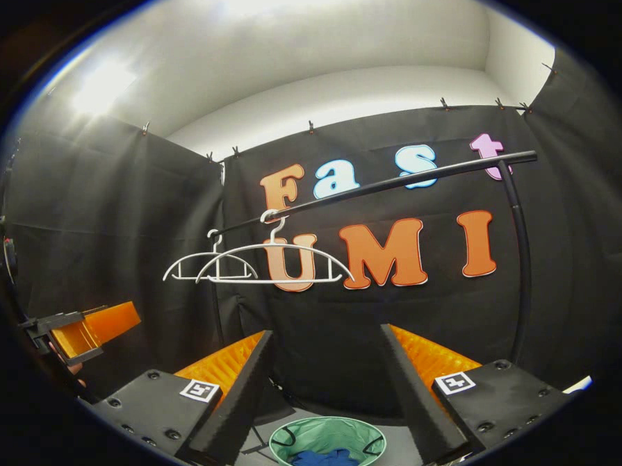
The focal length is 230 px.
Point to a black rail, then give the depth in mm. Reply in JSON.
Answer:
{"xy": [388, 182], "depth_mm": 349}

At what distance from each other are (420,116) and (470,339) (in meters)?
1.234

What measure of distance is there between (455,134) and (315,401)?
181.5cm

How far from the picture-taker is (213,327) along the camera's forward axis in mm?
1076

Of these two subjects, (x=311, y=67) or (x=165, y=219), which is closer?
(x=165, y=219)

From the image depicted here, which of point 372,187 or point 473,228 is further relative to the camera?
point 473,228

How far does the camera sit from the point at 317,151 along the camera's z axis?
115.3 cm

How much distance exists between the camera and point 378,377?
831mm

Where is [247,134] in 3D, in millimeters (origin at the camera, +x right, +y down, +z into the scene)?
(-604, -1042, 1832)

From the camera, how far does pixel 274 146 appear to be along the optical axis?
1.311 m

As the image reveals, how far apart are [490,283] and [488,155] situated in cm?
64.8

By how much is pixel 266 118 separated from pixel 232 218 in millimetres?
1164

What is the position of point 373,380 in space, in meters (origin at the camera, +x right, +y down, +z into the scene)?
(0.299, 0.825, 0.840)

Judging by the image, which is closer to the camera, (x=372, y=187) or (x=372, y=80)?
(x=372, y=187)

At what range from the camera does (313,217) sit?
1.102 meters

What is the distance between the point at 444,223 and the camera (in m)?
0.805

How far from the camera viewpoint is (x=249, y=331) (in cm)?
124.6

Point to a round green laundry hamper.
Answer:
(326, 435)

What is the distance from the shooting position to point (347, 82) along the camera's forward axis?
1472 mm
